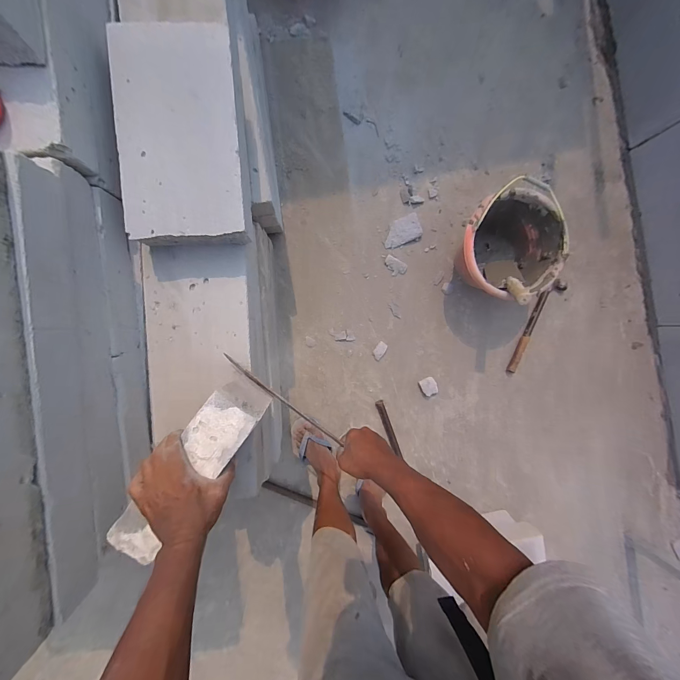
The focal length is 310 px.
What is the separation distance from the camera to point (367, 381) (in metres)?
1.02

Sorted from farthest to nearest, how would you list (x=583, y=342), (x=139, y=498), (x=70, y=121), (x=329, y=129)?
1. (x=583, y=342)
2. (x=329, y=129)
3. (x=70, y=121)
4. (x=139, y=498)

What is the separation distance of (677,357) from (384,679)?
4.268 ft

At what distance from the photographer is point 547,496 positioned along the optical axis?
1087 mm

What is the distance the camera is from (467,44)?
0.99m

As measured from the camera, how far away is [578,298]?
105.7 centimetres

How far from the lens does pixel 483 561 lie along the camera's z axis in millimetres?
301

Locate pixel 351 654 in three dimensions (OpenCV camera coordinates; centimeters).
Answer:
(1.7, 47.7, 46.5)

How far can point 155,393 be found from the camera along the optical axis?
598 millimetres

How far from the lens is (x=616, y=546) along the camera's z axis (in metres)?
1.09

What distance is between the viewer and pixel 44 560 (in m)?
0.38

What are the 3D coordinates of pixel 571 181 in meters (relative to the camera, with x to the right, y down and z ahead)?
(0.795, -0.546, 1.054)

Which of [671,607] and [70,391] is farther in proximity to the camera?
[671,607]

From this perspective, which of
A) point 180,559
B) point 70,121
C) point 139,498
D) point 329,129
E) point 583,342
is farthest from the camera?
point 583,342

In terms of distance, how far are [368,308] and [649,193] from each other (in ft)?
3.32

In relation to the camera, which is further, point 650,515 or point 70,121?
point 650,515

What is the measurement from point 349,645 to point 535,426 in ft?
3.05

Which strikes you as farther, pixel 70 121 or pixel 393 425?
pixel 393 425

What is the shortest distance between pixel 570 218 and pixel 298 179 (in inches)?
37.58

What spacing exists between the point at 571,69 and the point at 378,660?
1660mm

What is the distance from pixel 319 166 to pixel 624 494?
5.137ft

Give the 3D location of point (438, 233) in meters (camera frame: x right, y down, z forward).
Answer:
(0.323, -0.351, 1.009)

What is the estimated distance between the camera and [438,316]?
1.02 meters
